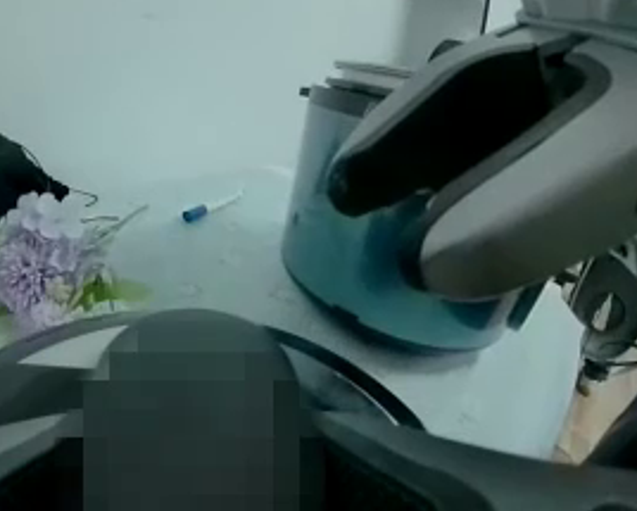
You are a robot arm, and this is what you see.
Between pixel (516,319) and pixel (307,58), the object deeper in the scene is pixel (307,58).
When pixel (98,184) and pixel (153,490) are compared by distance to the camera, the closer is pixel (153,490).
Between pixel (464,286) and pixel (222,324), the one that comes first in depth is pixel (464,286).
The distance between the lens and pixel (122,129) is 51.7cm.
